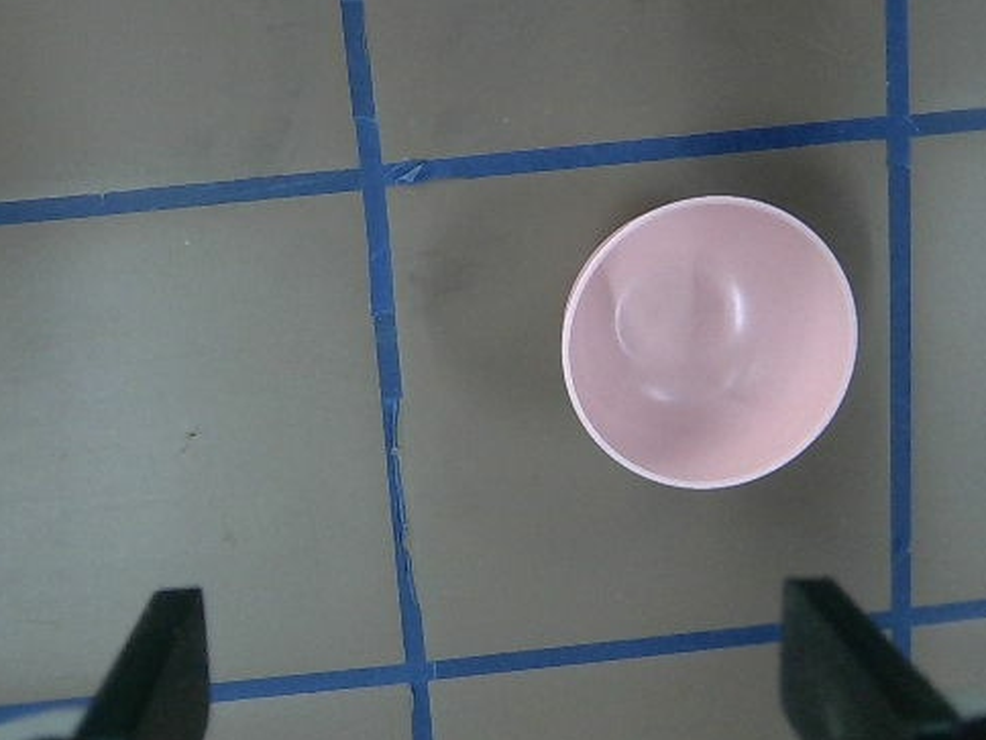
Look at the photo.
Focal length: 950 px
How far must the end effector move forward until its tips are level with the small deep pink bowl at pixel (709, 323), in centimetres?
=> Something like 27.3 cm.
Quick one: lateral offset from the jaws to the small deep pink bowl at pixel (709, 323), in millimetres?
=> Around 118 mm to the right.
